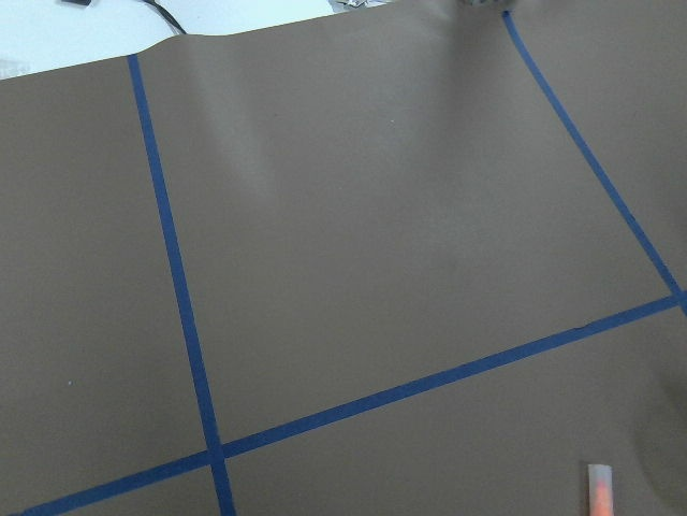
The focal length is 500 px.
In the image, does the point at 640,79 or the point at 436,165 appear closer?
the point at 436,165

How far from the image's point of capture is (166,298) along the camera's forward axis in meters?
0.405

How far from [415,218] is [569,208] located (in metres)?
0.144

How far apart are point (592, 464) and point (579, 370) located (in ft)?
0.231

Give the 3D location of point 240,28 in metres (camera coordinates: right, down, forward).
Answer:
(-0.137, -0.309, 0.665)

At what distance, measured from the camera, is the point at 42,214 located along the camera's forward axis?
430 millimetres

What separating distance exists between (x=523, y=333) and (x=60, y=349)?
1.202 feet

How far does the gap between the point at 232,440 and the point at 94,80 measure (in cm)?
37.3

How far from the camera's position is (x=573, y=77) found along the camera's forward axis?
524mm

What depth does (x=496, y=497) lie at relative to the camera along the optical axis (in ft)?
1.173

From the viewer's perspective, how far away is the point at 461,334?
40.5 centimetres

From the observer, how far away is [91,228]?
1.401 feet

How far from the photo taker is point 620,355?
40.5cm

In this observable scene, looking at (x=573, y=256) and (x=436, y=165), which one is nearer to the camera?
(x=573, y=256)

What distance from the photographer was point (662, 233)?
453mm

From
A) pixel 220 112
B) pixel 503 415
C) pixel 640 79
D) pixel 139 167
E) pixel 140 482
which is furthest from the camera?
pixel 640 79

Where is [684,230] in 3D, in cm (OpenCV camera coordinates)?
(31.3, -2.7, 45.6)

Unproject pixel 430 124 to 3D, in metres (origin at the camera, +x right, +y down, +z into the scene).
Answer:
(0.086, -0.134, 0.490)

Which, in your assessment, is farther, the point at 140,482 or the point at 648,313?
the point at 648,313

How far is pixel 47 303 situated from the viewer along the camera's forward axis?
1.307ft

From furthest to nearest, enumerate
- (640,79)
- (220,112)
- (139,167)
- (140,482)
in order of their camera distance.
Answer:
(640,79) > (220,112) > (139,167) > (140,482)

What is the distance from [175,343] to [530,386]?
0.281 metres

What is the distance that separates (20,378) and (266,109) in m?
0.312
